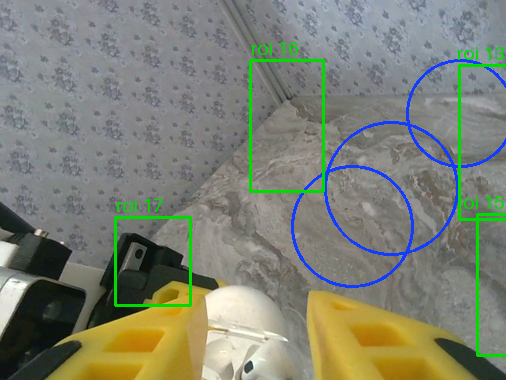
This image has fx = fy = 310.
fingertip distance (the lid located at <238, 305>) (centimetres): 3.0
